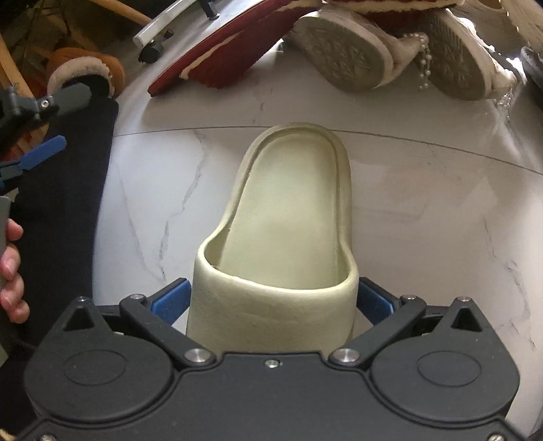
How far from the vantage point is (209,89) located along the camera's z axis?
0.29 m

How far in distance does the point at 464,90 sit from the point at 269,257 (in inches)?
9.08

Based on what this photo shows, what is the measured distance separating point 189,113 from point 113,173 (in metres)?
0.14

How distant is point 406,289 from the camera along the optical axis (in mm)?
154

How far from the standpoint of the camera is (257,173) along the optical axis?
7.14 inches

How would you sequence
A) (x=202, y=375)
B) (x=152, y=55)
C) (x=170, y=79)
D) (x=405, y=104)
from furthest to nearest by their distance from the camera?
(x=152, y=55) > (x=170, y=79) > (x=405, y=104) > (x=202, y=375)

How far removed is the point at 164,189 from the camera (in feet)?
0.82

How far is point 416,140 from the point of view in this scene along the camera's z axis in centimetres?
18.9

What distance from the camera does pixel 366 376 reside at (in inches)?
1.88

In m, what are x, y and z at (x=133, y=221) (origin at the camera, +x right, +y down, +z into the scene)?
(-0.155, -0.002, 0.248)

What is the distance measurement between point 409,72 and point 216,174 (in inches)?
9.43

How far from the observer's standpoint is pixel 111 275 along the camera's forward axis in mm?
232

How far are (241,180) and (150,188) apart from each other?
0.14m

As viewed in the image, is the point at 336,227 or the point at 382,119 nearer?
the point at 336,227

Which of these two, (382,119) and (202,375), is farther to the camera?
(382,119)

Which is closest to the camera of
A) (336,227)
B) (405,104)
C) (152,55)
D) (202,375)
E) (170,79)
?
(202,375)

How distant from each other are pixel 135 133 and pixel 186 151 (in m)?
0.13

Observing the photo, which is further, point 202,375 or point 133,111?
point 133,111

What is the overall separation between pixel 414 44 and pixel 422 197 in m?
0.13

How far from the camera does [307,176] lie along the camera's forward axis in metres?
0.17

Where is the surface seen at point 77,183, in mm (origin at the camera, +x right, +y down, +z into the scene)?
(-264, -53, 260)

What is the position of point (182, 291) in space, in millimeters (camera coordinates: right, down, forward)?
(-46, 34, 117)

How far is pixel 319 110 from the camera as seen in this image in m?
0.23
